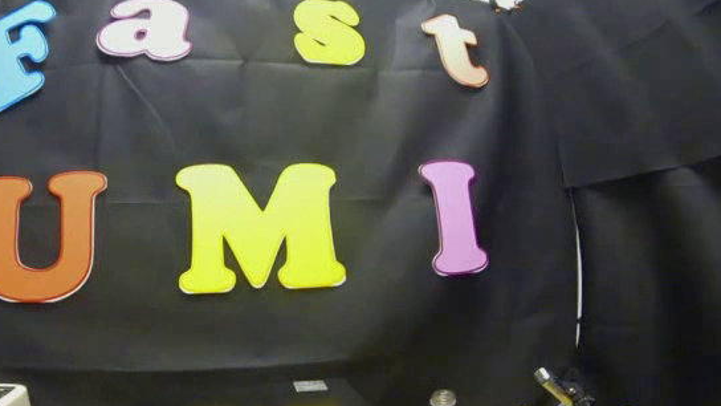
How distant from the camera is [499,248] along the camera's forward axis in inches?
38.76

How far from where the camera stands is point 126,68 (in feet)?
2.618

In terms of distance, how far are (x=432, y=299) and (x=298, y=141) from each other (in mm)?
476

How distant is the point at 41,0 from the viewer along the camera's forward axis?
2.482ft

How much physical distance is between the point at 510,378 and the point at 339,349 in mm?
484

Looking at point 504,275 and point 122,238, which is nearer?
point 122,238

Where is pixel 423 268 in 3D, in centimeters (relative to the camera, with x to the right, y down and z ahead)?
(13.8, 15.1, 89.4)

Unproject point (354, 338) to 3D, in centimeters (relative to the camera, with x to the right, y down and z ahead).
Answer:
(-0.1, 30.3, 81.2)

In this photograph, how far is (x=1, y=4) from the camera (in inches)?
27.54

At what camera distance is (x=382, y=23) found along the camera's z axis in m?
1.052

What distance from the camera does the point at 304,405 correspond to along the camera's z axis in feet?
1.584

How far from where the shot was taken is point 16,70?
0.692 meters

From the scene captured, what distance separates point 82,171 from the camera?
0.707 m

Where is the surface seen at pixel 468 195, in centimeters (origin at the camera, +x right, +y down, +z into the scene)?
(25.5, -2.6, 97.5)

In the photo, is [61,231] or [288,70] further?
[288,70]

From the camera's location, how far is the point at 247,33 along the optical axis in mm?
931

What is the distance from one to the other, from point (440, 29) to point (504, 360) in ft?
3.124

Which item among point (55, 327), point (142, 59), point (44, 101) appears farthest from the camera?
point (142, 59)

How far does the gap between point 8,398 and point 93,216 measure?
1.388 ft

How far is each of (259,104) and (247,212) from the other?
0.938 ft

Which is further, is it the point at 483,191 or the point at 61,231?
the point at 483,191

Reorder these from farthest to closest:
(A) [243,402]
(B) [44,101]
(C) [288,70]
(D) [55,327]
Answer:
(C) [288,70]
(B) [44,101]
(D) [55,327]
(A) [243,402]

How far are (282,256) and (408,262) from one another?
265 mm
